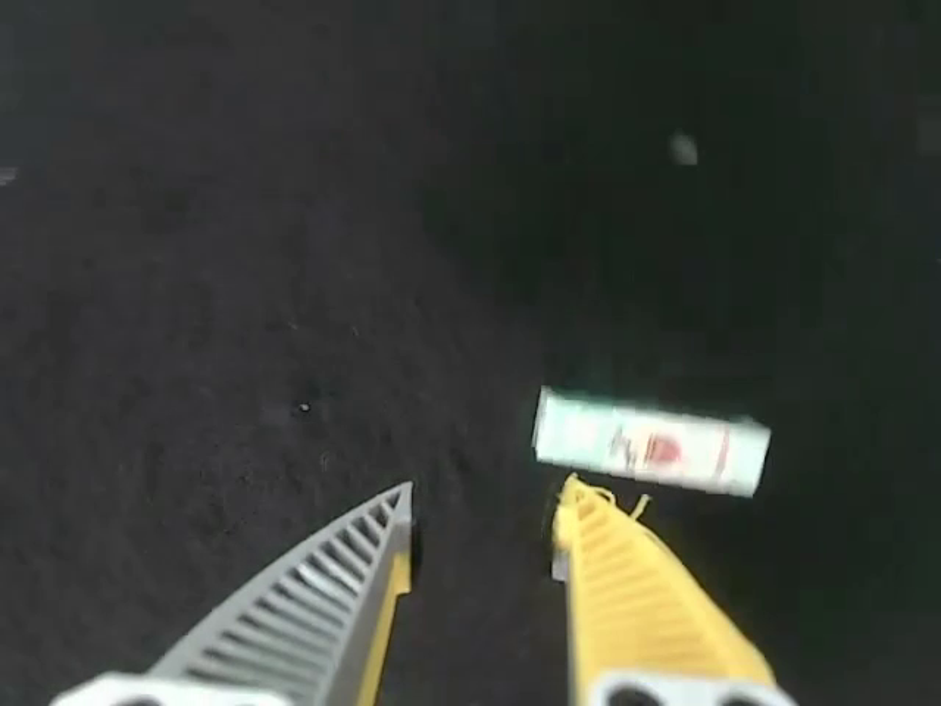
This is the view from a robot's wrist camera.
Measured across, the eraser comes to 21 mm.
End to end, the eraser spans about 69 mm.
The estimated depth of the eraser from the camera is 200 mm.
